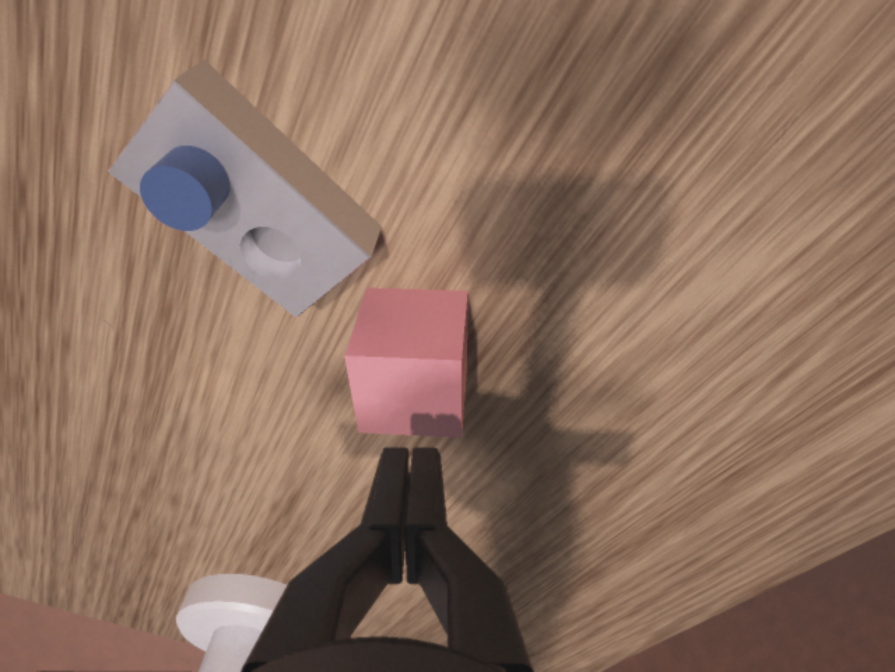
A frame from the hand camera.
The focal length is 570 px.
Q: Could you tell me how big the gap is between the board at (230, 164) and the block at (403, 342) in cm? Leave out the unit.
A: 1.3
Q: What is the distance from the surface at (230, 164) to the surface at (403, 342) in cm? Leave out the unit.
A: 7.0
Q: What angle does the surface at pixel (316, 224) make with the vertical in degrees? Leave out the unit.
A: 90
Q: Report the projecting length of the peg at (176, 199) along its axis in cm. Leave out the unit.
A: 1.3
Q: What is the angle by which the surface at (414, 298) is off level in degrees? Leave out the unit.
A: 90
